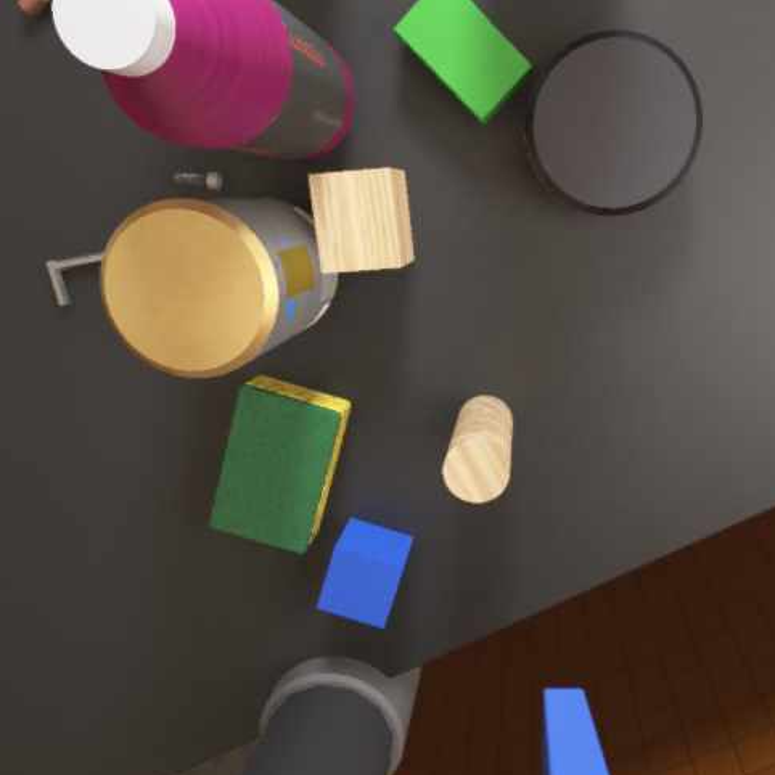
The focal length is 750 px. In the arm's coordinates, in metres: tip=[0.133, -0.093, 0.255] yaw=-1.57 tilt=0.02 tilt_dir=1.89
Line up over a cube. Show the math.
Cube: at (364, 573)
Spot straight below the gripper: (454, 324)
Offset right in the image ≈ -0.047 m
Offset up in the image ≈ -0.131 m
Image right, in the arm's axes = (cos(yaw), sin(yaw)) = (cos(-1.57), sin(-1.57)) = (0.001, -1.000)
Image up, in the arm's axes = (-sin(yaw), cos(yaw)) = (1.000, 0.001)
Move = offset right * image right + offset up * image up = -0.047 * (0.001, -1.000) + (-0.131) * (1.000, 0.001) = (-0.131, 0.047) m
Target = tip + move = (0.133, -0.093) + (-0.131, 0.047) = (0.002, -0.046) m
Distance to move = sqrt((-0.131)^2 + 0.047^2) = 0.139 m
Lined up before the move (within 0.02 m)? 0.139 >= 0.02, so no
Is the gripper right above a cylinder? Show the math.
Cylinder: at (479, 451)
Spot straight below the gripper: (454, 324)
Offset right in the image ≈ 0.019 m
Offset up in the image ≈ -0.046 m
Image right, in the arm's axes = (cos(yaw), sin(yaw)) = (cos(-1.57), sin(-1.57)) = (0.001, -1.000)
Image up, in the arm's axes = (-sin(yaw), cos(yaw)) = (1.000, 0.001)
Move = offset right * image right + offset up * image up = 0.019 * (0.001, -1.000) + (-0.046) * (1.000, 0.001) = (-0.046, -0.019) m
Target = tip + move = (0.133, -0.093) + (-0.046, -0.019) = (0.087, -0.112) m
Distance to move = sqrt((-0.046)^2 + (-0.019)^2) = 0.050 m
Lined up (within 0.02 m)? 0.050 >= 0.02, so no
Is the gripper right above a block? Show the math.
Block: at (362, 219)
Spot straight below the gripper: (454, 324)
Offset right in the image ≈ -0.040 m
Offset up in the image ≈ 0.058 m
Image right, in the arm's axes = (cos(yaw), sin(yaw)) = (cos(-1.57), sin(-1.57)) = (0.001, -1.000)
Image up, in the arm's axes = (-sin(yaw), cos(yaw)) = (1.000, 0.001)
Move = offset right * image right + offset up * image up = -0.040 * (0.001, -1.000) + 0.058 * (1.000, 0.001) = (0.058, 0.040) m
Target = tip + move = (0.133, -0.093) + (0.058, 0.040) = (0.191, -0.053) m
Distance to move = sqrt(0.058^2 + 0.040^2) = 0.070 m
Lined up (within 0.02 m)? 0.070 >= 0.02, so no
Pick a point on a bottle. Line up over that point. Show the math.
Bottle: at (205, 55)
Spot straight below the gripper: (454, 324)
Offset right in the image ≈ -0.067 m
Offset up in the image ≈ 0.113 m
Image right, in the arm's axes = (cos(yaw), sin(yaw)) = (cos(-1.57), sin(-1.57)) = (0.001, -1.000)
Image up, in the arm's axes = (-sin(yaw), cos(yaw)) = (1.000, 0.001)
Move = offset right * image right + offset up * image up = -0.067 * (0.001, -1.000) + 0.113 * (1.000, 0.001) = (0.113, 0.067) m
Target = tip + move = (0.133, -0.093) + (0.113, 0.067) = (0.246, -0.026) m
Distance to move = sqrt(0.113^2 + 0.067^2) = 0.131 m
Lined up before the move (within 0.02 m)? 0.131 >= 0.02, so no
